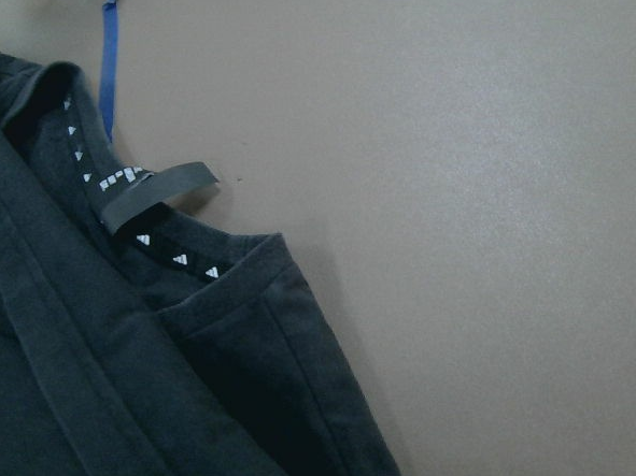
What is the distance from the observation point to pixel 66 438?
0.594 feet

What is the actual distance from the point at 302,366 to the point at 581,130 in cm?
15.4

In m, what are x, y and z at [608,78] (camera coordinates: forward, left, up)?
(0.219, -0.129, 0.071)

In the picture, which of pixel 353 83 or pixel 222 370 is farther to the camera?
pixel 353 83

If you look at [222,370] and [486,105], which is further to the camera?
[486,105]

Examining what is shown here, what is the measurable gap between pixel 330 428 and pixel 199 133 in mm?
165

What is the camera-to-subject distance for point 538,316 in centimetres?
18.3

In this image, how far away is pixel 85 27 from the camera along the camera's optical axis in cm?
32.4

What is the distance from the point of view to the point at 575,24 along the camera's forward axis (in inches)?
9.28

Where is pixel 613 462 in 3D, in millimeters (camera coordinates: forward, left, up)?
(158, -96, -73)

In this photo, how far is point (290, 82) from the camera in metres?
0.262

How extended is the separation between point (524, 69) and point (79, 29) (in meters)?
0.273

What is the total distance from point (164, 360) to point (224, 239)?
2.29 inches

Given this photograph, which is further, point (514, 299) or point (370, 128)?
point (370, 128)

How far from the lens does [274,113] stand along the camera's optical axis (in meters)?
0.256

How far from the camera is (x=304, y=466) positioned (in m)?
0.171

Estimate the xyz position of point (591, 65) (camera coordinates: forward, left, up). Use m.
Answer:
(0.224, -0.124, 0.079)

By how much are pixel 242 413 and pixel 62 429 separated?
0.066 metres

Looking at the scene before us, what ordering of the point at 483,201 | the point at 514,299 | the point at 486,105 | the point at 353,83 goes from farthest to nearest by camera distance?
1. the point at 353,83
2. the point at 486,105
3. the point at 483,201
4. the point at 514,299

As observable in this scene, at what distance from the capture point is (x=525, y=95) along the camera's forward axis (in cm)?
22.6

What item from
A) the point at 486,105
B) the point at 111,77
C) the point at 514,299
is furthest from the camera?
the point at 111,77

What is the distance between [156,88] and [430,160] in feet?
0.535

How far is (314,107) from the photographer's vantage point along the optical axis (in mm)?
251
